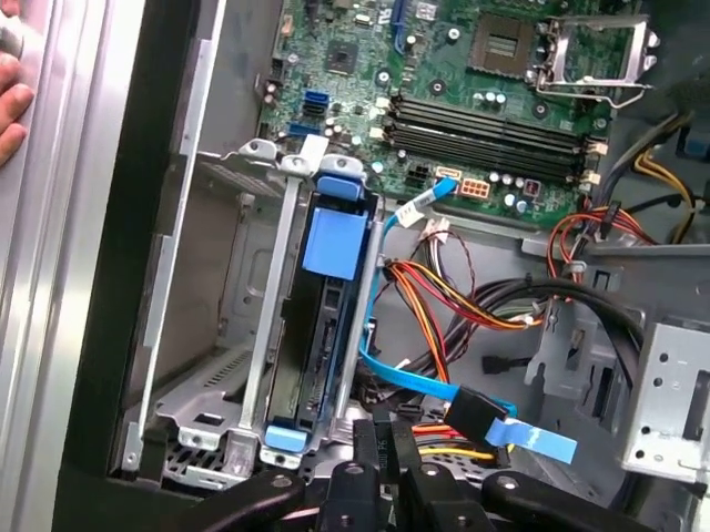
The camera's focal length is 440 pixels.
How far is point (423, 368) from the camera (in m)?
0.265
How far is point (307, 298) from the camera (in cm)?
18.3
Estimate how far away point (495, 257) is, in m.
0.326
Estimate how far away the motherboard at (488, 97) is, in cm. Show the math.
Actual size ≈ 24.2 cm
Endpoints: (273, 57), (610, 120)
Apparent size = sqrt((610 - 273)^2 + (120 - 57)^2) = 343 px
Distance from the camera = focal length * actual size / apparent size = 440 * 24.2 / 343 = 31.0 cm
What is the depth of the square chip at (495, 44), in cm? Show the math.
Actual size ≈ 4.1 cm
Endpoints: (473, 39), (529, 53)
Apparent size = sqrt((529 - 473)^2 + (53 - 39)^2) = 58 px
Distance from the camera = focal length * actual size / apparent size = 440 * 4.1 / 58 = 31.1 cm
